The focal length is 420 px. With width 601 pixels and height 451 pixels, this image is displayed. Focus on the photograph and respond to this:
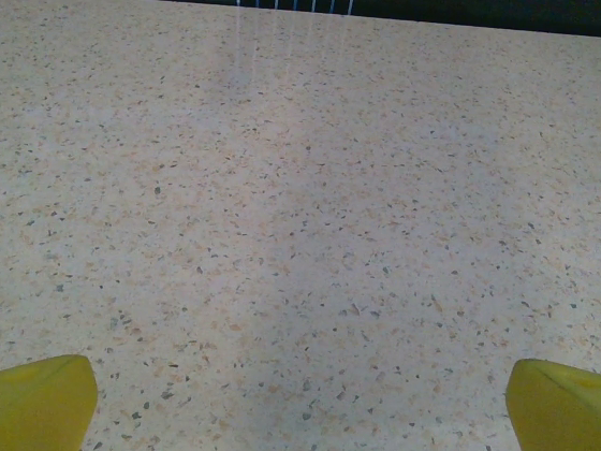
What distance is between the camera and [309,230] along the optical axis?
0.721 ft

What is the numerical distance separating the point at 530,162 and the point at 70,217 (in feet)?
0.933

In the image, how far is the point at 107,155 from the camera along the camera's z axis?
0.240 meters

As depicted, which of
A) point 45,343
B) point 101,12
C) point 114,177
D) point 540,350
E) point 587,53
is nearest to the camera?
point 45,343

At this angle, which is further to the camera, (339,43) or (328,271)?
(339,43)

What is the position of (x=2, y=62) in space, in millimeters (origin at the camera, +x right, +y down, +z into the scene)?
(-211, -115, 290)

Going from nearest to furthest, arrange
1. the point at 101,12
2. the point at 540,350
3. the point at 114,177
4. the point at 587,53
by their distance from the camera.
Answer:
1. the point at 540,350
2. the point at 114,177
3. the point at 101,12
4. the point at 587,53

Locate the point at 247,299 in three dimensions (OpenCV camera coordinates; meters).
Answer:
(-0.024, 0.033, 0.189)

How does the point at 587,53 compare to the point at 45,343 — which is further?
the point at 587,53

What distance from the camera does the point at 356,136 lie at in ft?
0.913

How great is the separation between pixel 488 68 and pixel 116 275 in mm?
348

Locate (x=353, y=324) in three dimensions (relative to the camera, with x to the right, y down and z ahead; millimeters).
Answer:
(24, 44, 187)

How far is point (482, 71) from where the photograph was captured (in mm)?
363

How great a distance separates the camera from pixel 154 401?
0.509 ft

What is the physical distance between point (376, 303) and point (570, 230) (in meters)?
0.136

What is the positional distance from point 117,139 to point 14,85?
0.093 meters

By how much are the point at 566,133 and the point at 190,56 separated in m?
0.292

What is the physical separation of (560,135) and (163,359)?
0.311 m

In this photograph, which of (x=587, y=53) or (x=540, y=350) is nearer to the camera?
(x=540, y=350)

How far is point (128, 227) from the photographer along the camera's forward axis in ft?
0.679

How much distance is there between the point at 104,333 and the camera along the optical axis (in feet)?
0.557

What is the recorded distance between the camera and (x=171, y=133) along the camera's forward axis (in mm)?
259

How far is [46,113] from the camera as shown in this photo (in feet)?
0.846
